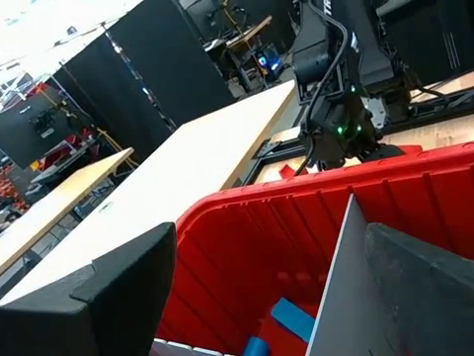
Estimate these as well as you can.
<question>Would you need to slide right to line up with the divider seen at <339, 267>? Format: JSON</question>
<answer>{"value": true}</answer>
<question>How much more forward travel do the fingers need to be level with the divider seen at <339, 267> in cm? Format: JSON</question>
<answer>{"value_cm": 11.4}</answer>
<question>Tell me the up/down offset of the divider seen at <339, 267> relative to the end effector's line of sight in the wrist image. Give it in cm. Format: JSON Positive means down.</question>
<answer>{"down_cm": 9.3}</answer>
